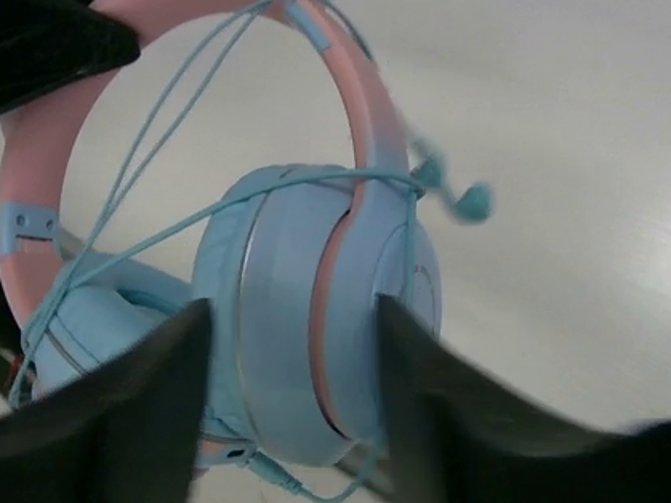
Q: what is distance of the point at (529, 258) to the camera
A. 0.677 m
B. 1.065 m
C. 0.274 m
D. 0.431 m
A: D. 0.431 m
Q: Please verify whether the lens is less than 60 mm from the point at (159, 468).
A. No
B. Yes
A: A. No
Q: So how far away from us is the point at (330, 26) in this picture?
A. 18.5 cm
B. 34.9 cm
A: A. 18.5 cm
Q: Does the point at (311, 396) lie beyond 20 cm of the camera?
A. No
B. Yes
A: A. No
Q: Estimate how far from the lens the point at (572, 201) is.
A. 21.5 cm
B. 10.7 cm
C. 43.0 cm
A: C. 43.0 cm
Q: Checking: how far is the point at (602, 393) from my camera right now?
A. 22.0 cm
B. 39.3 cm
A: B. 39.3 cm
